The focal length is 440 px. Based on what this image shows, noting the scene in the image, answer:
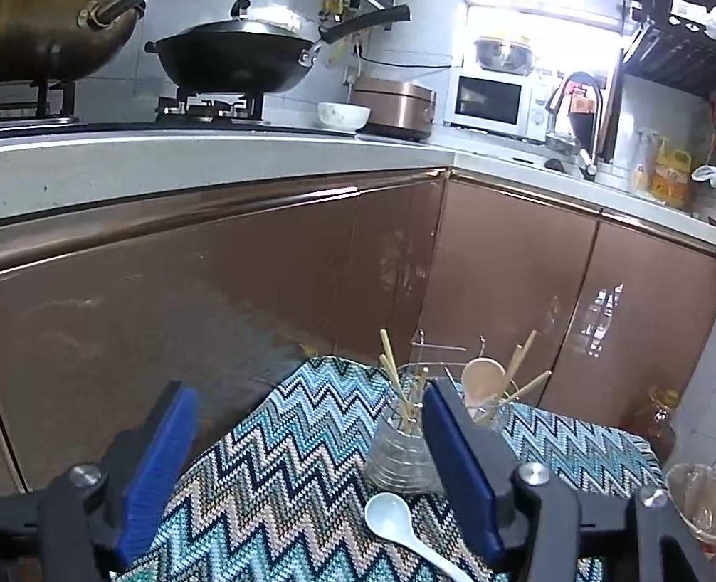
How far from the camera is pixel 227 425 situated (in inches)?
20.71

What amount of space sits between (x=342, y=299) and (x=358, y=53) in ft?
4.347

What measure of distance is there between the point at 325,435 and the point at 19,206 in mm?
432

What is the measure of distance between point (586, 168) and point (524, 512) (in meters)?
1.527

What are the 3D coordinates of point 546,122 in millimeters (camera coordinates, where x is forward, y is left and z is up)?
(1455, -725, 619)

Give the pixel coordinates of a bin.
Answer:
(707, 506)

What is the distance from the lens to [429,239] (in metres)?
1.187

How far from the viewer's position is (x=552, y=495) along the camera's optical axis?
2.88 inches

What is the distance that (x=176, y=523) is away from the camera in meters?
0.347

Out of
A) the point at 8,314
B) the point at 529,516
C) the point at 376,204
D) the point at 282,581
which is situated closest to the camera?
the point at 529,516

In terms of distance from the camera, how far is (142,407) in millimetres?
370

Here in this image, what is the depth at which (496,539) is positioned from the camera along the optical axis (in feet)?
0.227

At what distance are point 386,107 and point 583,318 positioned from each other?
3.182 feet

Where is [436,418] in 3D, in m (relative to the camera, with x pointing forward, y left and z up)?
(0.110, -0.021, -0.033)

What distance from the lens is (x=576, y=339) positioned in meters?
1.154

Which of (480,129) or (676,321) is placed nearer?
(676,321)

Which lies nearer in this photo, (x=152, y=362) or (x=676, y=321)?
(x=152, y=362)

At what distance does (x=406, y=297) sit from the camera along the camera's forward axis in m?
1.134
